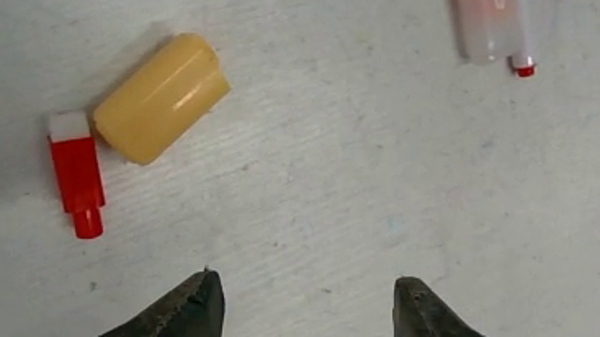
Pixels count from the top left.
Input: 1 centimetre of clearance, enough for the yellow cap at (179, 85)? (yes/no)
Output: no
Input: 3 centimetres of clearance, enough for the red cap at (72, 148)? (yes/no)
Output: yes
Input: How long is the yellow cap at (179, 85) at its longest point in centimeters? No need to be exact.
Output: 4 centimetres
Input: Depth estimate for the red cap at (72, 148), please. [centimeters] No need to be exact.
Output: 20 centimetres
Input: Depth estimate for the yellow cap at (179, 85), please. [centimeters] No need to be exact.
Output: 20 centimetres
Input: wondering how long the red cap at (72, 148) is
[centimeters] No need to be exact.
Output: 4 centimetres
